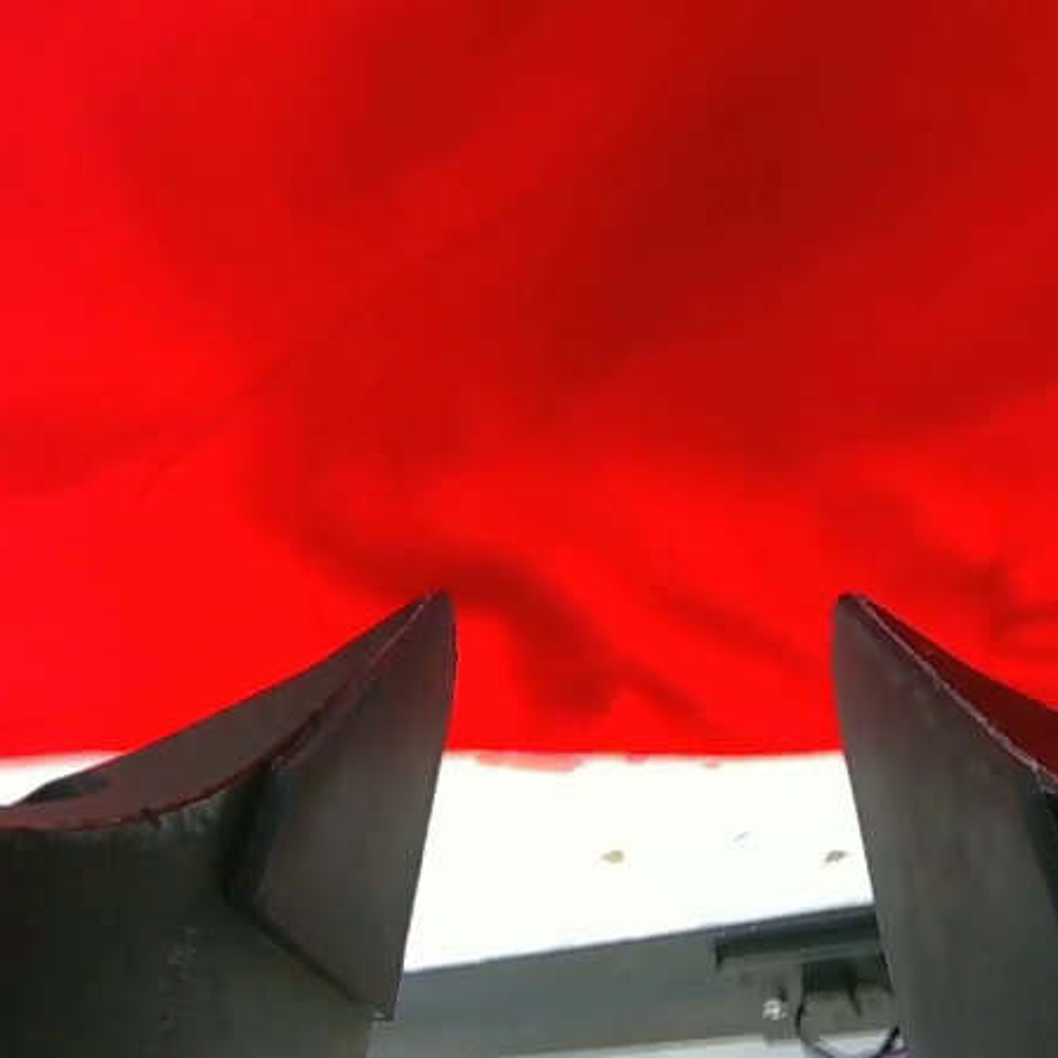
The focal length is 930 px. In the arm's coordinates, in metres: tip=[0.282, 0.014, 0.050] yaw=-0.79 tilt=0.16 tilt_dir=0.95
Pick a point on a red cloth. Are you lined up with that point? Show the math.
Red cloth: pixel (643, 289)
Spot straight below the gripper: (648, 458)
Gap right in the picture ≈ -0.001 m
Gap up in the picture ≈ 0.037 m
Picture right, in the arm's axes = (cos(yaw), sin(yaw)) = (cos(-0.79), sin(-0.79)) = (0.704, -0.710)
Picture up, in the arm's axes = (-sin(yaw), cos(yaw)) = (0.710, 0.704)
Move = gap right × picture right + gap up × picture up = -0.001 × (0.704, -0.710) + 0.037 × (0.710, 0.704) = (0.026, 0.027) m
Goal = tip + move = (0.282, 0.014) + (0.026, 0.027) = (0.308, 0.041) m
Distance to move = √(0.026² + 0.027²) = 0.037 m
Lined up (within 0.02 m)? 0.037 ≥ 0.02, so no
